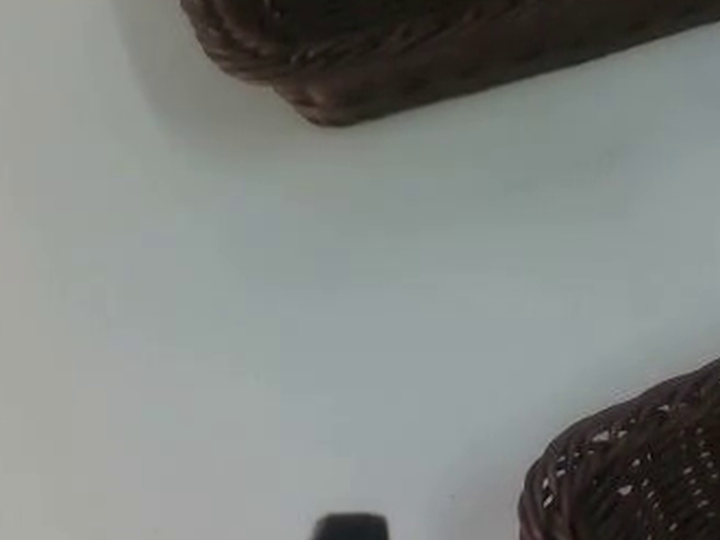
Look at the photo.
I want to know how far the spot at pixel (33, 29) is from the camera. 59.6 centimetres
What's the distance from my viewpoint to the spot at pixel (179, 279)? 52.0 centimetres
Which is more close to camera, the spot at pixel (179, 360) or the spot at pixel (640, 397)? the spot at pixel (640, 397)
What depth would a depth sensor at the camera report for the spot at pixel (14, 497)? 47.6 centimetres
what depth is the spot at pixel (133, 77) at 57.7 centimetres
